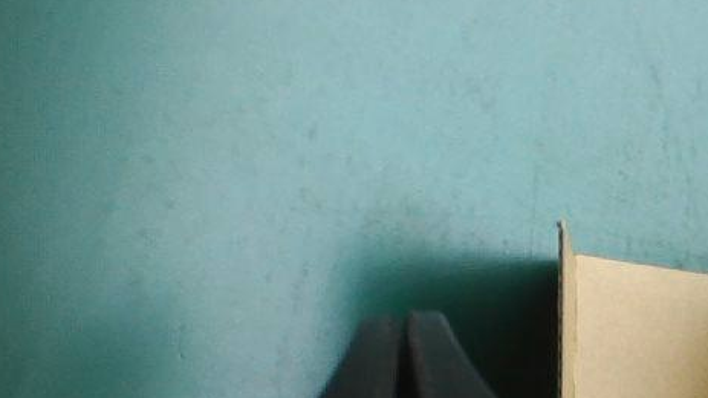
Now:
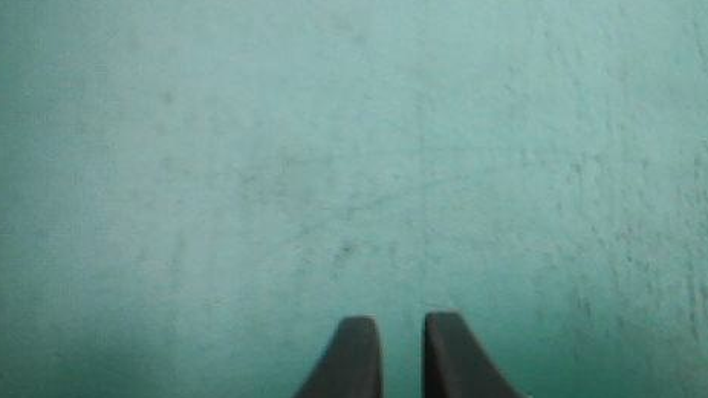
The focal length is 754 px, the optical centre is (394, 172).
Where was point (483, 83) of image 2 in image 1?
[599, 165]
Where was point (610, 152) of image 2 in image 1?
out of view
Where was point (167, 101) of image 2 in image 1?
[310, 137]
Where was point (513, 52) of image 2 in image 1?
[631, 140]
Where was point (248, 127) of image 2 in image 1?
[377, 173]
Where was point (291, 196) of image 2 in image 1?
[407, 245]
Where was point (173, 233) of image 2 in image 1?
[296, 262]
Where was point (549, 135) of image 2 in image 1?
[656, 226]
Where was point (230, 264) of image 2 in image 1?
[342, 301]
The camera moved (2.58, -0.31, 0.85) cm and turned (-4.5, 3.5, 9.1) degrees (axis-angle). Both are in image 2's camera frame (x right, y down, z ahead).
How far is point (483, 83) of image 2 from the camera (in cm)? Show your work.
In image 1: (599, 165)
Lens distortion: small
With the camera's turn undone = (599, 165) rotated by (4.5, -3.5, -9.1) degrees = (543, 78)
Shift in x = 543 − 483 = 60 px
Pixels from centre = 543 − 394 = 149 px
Depth = (focal length × move right − pixels from centre × move ahead) ÷ shift = (754 × 2.58 − 149 × 0.85) ÷ 60 = (1945.32 − 126.65) ÷ 60 = 1818.67 ÷ 60 = 30.3 cm
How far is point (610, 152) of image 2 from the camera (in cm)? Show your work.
In image 1: out of view, so can't triangulate
Depth by eye ≈ 33.2 cm
